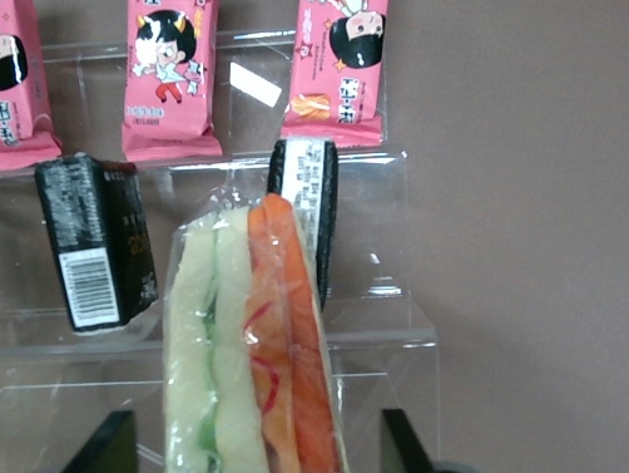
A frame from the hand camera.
* **gripper line to the sandwich, vertical (wrist cam):** 0.016 m up
